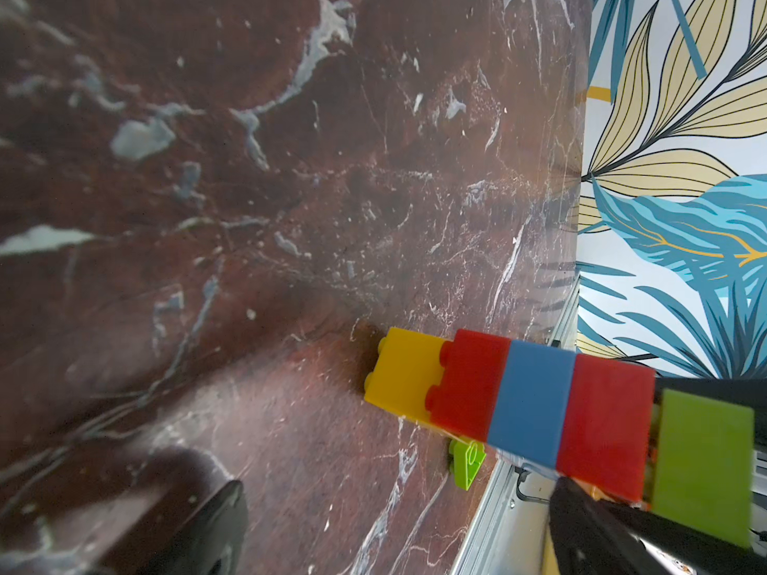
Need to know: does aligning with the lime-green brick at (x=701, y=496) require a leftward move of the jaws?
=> no
